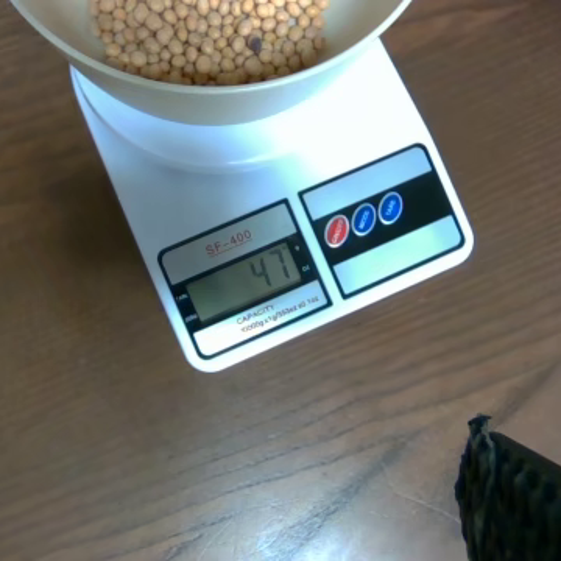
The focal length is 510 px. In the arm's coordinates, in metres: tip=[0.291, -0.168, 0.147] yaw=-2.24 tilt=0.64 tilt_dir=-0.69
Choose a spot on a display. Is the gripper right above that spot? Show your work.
Display: pixel (257, 275)
Going straight down, the gripper lands at: (215, 409)
Offset right in the picture ≈ 0.020 m
Offset up in the picture ≈ 0.063 m
Picture right, in the arm's axes = (cos(yaw), sin(yaw)) = (cos(-2.24), sin(-2.24)) = (-0.620, -0.784)
Picture up, in the arm's axes = (-sin(yaw), cos(yaw)) = (0.784, -0.620)
Move = offset right × picture right + offset up × picture up = 0.020 × (-0.620, -0.784) + 0.063 × (0.784, -0.620) = (0.037, -0.055) m
Goal = tip + move = (0.291, -0.168) + (0.037, -0.055) = (0.328, -0.223) m
Distance to move = √(0.037² + (-0.055)²) = 0.066 m
Lined up (within 0.02 m)? 0.066 ≥ 0.02, so no
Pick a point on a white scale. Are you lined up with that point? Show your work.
White scale: pixel (296, 217)
Going straight down, the gripper lands at: (215, 409)
Offset right in the picture ≈ 0.039 m
Offset up in the picture ≈ 0.091 m
Picture right, in the arm's axes = (cos(yaw), sin(yaw)) = (cos(-2.24), sin(-2.24)) = (-0.620, -0.784)
Picture up, in the arm's axes = (-sin(yaw), cos(yaw)) = (0.784, -0.620)
Move = offset right × picture right + offset up × picture up = 0.039 × (-0.620, -0.784) + 0.091 × (0.784, -0.620) = (0.047, -0.087) m
Goal = tip + move = (0.291, -0.168) + (0.047, -0.087) = (0.338, -0.255) m
Distance to move = √(0.047² + (-0.087)²) = 0.099 m
Lined up (within 0.02 m)? 0.099 ≥ 0.02, so no
